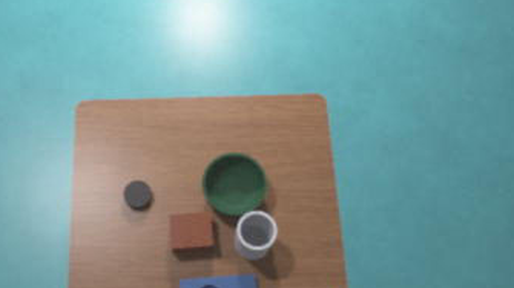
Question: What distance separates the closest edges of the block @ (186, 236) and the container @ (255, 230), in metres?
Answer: 0.035 meters

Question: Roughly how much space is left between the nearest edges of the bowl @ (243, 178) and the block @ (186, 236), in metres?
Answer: 0.007 meters

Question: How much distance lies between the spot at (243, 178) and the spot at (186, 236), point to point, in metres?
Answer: 0.143 meters

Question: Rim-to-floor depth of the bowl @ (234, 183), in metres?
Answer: 0.036 meters

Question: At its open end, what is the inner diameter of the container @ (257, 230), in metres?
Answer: 0.050 meters

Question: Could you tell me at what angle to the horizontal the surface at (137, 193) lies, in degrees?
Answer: 0 deg

